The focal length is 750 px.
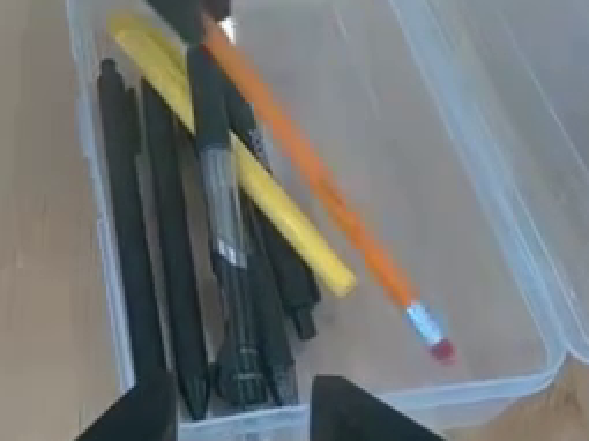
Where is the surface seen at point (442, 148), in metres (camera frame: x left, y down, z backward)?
(-0.056, -0.027, -0.310)

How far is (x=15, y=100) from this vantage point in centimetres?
27.9

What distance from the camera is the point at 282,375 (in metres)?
0.224

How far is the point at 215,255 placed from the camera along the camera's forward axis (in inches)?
9.45

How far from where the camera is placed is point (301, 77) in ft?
1.041

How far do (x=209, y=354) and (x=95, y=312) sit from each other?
39 mm

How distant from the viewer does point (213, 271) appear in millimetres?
241

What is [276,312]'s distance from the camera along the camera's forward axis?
23.5cm

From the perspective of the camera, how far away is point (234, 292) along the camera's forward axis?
234 mm

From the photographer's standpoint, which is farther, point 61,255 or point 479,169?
point 479,169

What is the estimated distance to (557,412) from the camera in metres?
0.250

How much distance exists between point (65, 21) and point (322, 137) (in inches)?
4.61

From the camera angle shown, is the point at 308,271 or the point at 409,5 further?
the point at 409,5

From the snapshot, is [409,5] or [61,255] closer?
[61,255]

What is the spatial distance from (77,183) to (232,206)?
0.061 m

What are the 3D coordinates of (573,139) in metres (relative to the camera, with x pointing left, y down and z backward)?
(-0.112, -0.032, -0.329)

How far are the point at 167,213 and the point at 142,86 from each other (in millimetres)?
58
